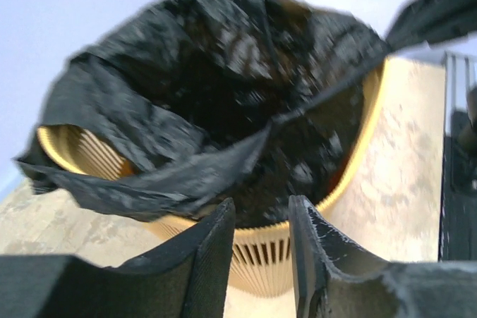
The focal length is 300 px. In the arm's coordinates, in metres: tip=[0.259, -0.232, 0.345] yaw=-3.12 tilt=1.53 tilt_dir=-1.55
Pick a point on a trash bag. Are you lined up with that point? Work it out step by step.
Trash bag: pixel (214, 89)
Spot straight below the gripper: below the picture
Gap right in the picture ≈ -0.071 m
Gap up in the picture ≈ 0.202 m
Picture right, in the arm's axes = (cos(yaw), sin(yaw)) = (cos(-3.12), sin(-3.12)) = (-1.000, -0.022)
Picture up, in the arm's axes = (-sin(yaw), cos(yaw)) = (0.022, -1.000)
Move = gap right × picture right + gap up × picture up = -0.071 × (-1.000, -0.022) + 0.202 × (0.022, -1.000) = (0.075, -0.200) m
Goal = tip + move = (0.259, -0.232) + (0.075, -0.200) = (0.334, -0.432) m
Distance to move = √(0.075² + (-0.200)²) = 0.214 m
Lined up (within 0.02 m)? 0.214 ≥ 0.02, so no
